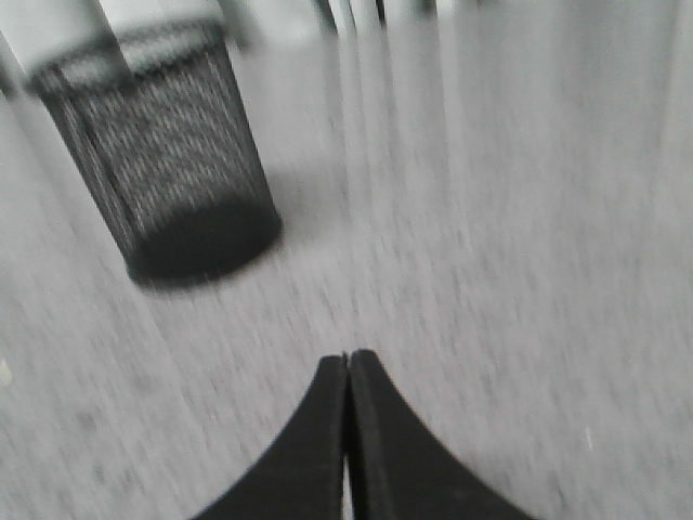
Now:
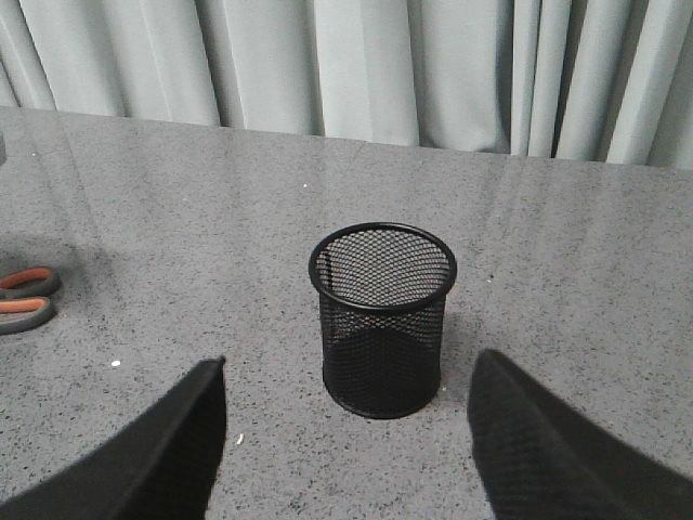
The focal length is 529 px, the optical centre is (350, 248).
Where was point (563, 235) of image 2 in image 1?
[404, 72]
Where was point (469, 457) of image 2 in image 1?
[328, 284]
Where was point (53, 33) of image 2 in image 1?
out of view
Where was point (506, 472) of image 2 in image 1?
on the gripper
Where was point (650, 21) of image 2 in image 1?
out of view
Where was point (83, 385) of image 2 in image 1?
out of view
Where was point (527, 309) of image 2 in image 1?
[377, 137]
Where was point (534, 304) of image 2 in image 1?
[383, 131]
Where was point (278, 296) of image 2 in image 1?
[66, 216]
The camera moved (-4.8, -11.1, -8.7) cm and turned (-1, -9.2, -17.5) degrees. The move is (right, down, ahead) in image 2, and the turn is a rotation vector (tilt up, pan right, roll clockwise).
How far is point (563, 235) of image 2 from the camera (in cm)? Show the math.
Match in image 1: (404, 72)
Lens distortion: small
Without the rotation = (404, 72) rotated by (1, 9.2, 17.5) degrees = (546, 94)
Parallax in y = 94 - 235 = -141 px
Pixels from centre = 94 - 248 = -154 px
Depth = (focal length * move down - pixels from centre * move ahead) / parallax = (529 * (-11.1) - (-154) * (-8.7)) / (-141) = (-5871.9 - 1339.8) / (-141) = -7211.7 / (-141) = 51.1 cm
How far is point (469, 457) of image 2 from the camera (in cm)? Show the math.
Match in image 1: (328, 284)
Lens distortion: small
Without the rotation = (328, 284) rotated by (1, 9.2, 17.5) degrees = (403, 280)
Parallax in y = 280 - 457 = -177 px
Pixels from centre = 280 - 248 = 32 px
Depth = (focal length * move down - pixels from centre * move ahead) / parallax = (529 * (-11.1) - 32 * (-8.7)) / (-177) = (-5871.9 - (-278.4)) / (-177) = -5593.5 / (-177) = 31.6 cm
